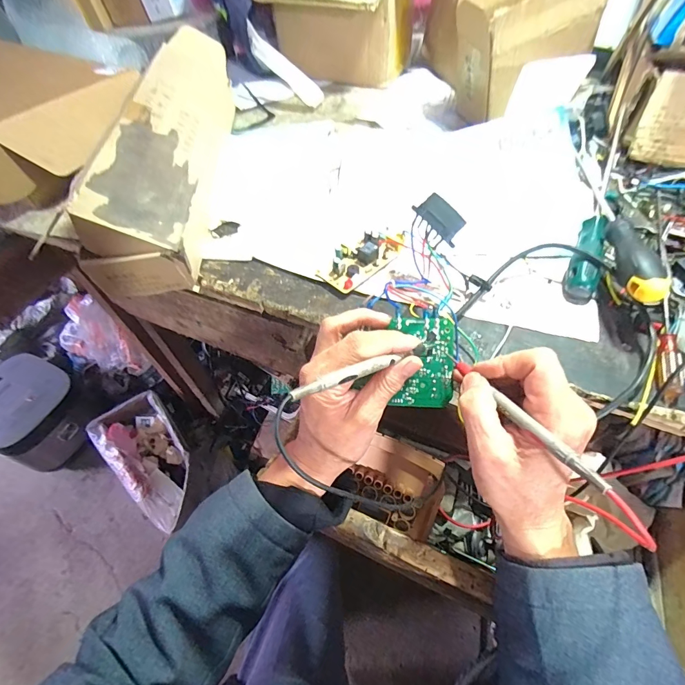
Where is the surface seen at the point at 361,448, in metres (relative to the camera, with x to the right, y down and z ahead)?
(0.015, 0.086, 0.306)

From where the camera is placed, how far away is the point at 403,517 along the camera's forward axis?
0.393m

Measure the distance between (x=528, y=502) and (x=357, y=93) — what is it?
2.217 feet

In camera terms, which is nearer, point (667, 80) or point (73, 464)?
point (667, 80)

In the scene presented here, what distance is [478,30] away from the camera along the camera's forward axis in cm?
45.5

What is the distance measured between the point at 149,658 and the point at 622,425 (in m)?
0.507

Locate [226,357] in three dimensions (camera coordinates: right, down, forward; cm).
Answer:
(-32.1, 4.2, 104.1)

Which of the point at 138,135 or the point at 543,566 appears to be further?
the point at 138,135

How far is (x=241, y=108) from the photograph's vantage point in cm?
64.1

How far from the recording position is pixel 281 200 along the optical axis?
1.619 ft

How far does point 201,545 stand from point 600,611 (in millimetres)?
284

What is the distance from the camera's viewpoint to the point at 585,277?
0.359 meters

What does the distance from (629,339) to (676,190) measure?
21.2cm

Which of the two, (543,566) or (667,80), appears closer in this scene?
(543,566)

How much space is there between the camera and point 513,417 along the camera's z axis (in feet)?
0.816

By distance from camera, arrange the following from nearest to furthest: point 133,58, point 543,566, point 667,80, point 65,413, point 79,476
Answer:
point 543,566 → point 667,80 → point 133,58 → point 65,413 → point 79,476

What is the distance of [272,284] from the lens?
0.410 m

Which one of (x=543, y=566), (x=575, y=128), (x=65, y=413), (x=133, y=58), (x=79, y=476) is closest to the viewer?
(x=543, y=566)

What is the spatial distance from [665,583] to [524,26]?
0.601 metres

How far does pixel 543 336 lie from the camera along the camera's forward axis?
35.2cm

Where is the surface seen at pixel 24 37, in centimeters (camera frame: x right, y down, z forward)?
(-65.1, -62.4, 77.2)

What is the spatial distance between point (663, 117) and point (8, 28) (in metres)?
1.159

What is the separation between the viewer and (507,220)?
0.433m
